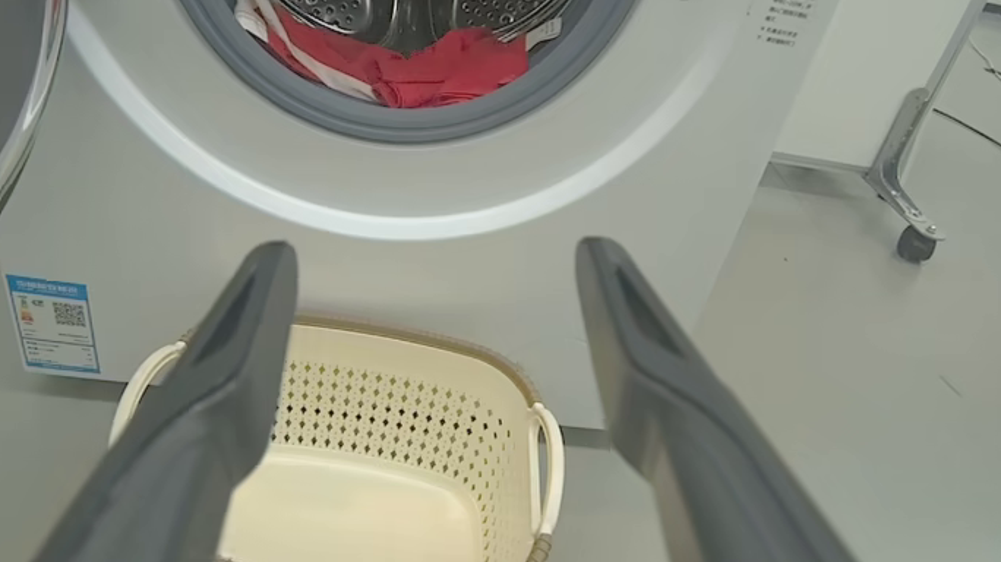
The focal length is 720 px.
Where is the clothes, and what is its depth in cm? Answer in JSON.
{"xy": [400, 62], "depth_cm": 56.9}
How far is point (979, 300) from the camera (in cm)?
103.8
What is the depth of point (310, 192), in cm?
55.0
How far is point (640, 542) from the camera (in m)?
0.610
